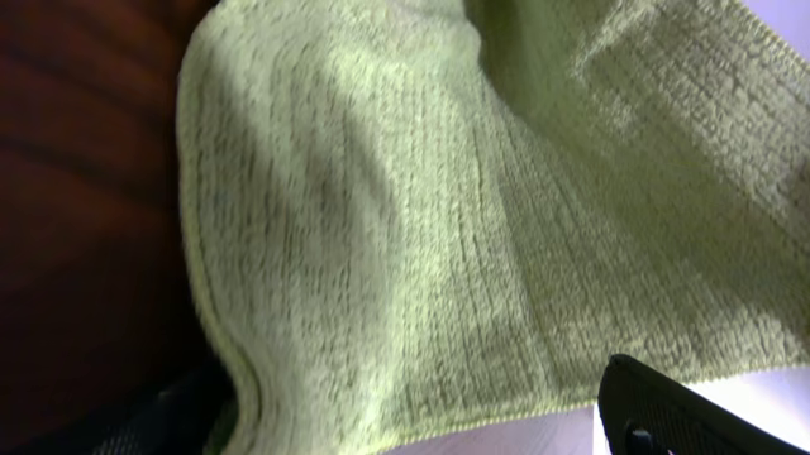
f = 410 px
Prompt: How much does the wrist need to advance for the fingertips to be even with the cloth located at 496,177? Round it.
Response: Approx. 10 centimetres.

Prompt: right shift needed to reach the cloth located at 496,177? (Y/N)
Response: Y

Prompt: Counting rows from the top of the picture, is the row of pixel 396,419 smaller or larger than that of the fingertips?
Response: Larger.

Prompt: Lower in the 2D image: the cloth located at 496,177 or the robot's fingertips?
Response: The robot's fingertips.

